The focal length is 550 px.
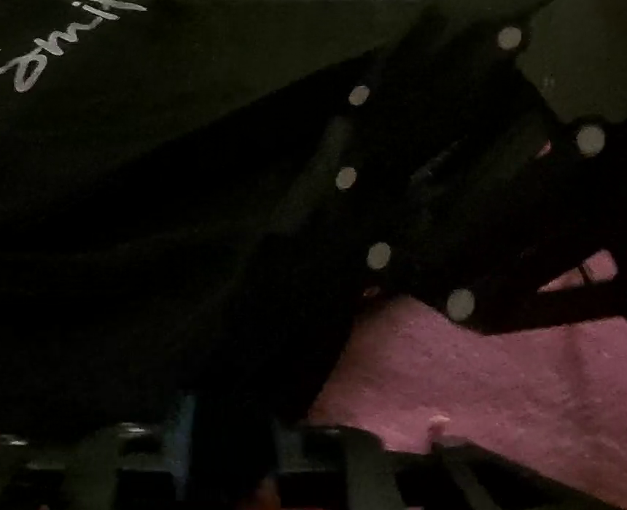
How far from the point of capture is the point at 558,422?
0.177m

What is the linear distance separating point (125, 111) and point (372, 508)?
0.845 ft

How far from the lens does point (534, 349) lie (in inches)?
7.72

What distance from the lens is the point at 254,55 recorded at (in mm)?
304

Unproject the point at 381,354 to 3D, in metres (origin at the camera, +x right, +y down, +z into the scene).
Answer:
(0.025, 0.036, 0.197)

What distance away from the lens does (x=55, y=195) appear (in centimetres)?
23.8

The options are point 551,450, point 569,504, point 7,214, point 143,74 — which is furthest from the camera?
point 143,74

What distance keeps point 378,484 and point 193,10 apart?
34.3 centimetres

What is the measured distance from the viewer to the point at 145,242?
221mm

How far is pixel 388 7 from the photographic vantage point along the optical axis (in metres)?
0.342

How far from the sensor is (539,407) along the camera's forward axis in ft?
0.596

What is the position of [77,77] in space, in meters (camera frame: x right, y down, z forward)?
(-0.140, -0.110, 0.297)

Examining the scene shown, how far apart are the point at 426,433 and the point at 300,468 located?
0.308 feet

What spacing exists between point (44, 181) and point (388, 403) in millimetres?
191

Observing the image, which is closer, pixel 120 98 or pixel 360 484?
pixel 360 484

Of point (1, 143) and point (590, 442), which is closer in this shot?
point (590, 442)

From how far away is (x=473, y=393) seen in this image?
18.6 centimetres
